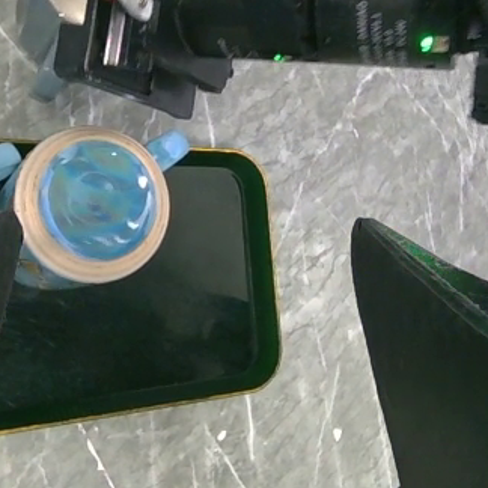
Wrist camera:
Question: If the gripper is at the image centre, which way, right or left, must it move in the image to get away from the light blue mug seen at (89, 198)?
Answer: right

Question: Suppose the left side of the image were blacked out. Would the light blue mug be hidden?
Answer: yes

